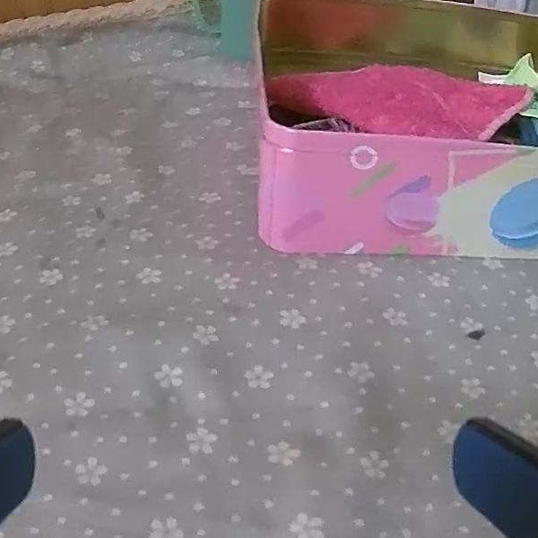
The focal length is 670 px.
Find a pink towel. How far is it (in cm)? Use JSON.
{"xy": [383, 98], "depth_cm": 41.6}
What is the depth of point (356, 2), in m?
0.543
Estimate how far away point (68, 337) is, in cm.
28.5
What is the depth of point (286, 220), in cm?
33.3
